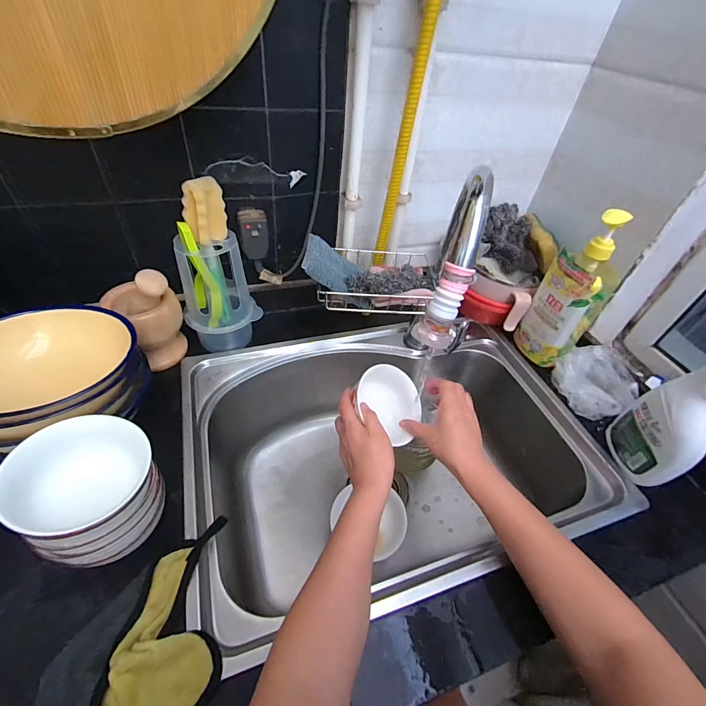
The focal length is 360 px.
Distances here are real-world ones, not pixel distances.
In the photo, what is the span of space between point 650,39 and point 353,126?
16.64 inches

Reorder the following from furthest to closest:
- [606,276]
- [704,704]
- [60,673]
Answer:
[606,276]
[60,673]
[704,704]

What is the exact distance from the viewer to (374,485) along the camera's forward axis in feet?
1.388

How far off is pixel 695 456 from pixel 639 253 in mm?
305

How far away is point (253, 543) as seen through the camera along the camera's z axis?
566mm

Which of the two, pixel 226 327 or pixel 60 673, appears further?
pixel 226 327

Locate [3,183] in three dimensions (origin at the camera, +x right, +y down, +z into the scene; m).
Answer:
(-0.439, -0.213, 0.456)

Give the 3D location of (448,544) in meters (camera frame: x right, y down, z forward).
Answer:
(0.167, 0.334, 0.633)

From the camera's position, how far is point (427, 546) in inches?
25.10

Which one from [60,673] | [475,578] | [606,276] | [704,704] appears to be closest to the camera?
[704,704]

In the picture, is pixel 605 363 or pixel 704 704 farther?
pixel 605 363

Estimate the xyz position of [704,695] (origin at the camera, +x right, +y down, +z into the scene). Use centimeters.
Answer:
(26.6, 26.0, 27.6)

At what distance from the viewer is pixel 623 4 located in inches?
20.49

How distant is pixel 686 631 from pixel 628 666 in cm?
43.2

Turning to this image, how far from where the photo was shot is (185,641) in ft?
1.091

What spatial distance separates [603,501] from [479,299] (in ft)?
1.214

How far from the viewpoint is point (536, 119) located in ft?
2.022

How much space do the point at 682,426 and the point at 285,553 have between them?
1.903 feet

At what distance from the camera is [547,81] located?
571 millimetres

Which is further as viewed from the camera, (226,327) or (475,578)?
(226,327)

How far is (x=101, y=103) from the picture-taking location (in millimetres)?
335

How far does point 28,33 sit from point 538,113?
669 mm

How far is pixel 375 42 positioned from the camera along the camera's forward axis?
472mm
